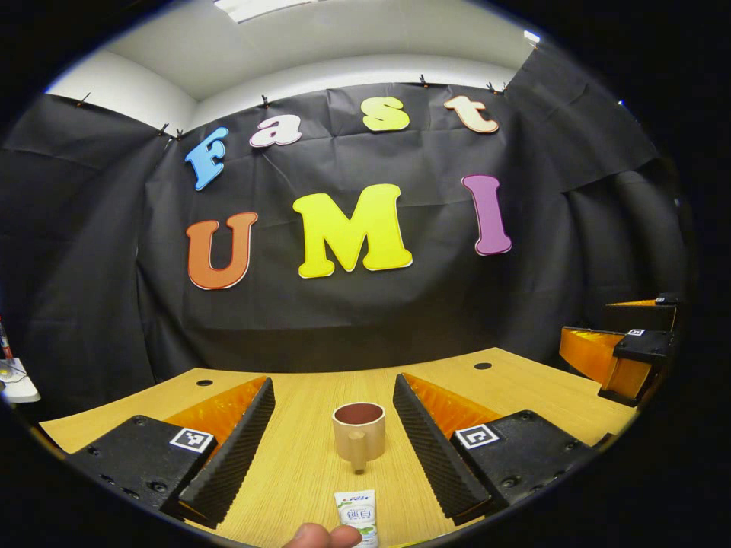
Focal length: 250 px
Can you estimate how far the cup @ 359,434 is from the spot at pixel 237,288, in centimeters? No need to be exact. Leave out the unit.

63

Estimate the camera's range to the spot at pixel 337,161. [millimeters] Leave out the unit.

747

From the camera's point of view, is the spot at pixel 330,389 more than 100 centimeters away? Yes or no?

No.

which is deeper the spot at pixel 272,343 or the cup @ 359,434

spot at pixel 272,343

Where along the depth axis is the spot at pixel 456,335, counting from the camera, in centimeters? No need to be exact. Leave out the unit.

72

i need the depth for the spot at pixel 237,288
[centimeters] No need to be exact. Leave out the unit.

69

